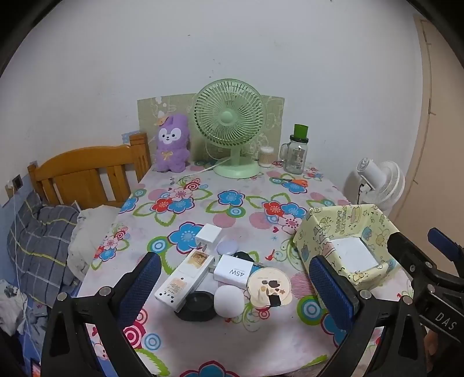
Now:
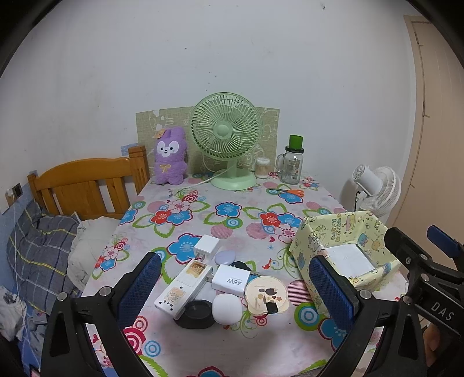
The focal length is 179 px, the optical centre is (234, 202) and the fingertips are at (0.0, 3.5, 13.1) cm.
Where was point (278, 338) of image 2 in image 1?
[280, 332]
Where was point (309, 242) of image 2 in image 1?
[315, 234]
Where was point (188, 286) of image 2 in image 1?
[189, 277]
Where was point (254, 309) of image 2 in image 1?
[257, 301]
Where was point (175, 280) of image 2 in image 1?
[175, 270]
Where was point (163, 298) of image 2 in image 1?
[163, 290]
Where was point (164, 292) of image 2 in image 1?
[164, 283]
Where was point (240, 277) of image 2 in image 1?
[243, 269]
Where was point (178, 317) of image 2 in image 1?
[178, 310]
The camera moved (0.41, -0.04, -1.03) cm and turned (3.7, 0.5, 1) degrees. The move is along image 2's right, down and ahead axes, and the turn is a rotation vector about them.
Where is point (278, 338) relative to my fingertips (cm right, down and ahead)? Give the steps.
Same point in image 1: (280, 332)
Lens distortion: too large to triangulate
Depth ≈ 20.1 cm
Right of the camera ≈ 6.5 cm
Down from the camera ≈ 20.1 cm
From the fingertips = (right, down, depth) - fingertips = (6.5, 20.1, 20.1) - (0.0, 3.5, 13.1) = (6.5, 16.6, 7.0) cm
If I closed now, would that point be between the fingertips? no
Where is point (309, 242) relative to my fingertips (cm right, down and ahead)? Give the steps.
Same point in image 1: (315, 234)
Lens distortion: small
Corrected for the turn = (315, 234) rotated by (-3.7, -0.5, -1) degrees = (315, 245)
Parallax in x = 315 - 309 = 6 px, too small to triangulate
Depth ≈ 26.9 cm
Right of the camera ≈ 12.4 cm
Down from the camera ≈ 6.5 cm
From the fingertips = (right, down, depth) - fingertips = (12.4, 6.5, 26.9) - (0.0, 3.5, 13.1) = (12.4, 3.0, 13.8) cm
If I closed now, would that point be between the fingertips? no
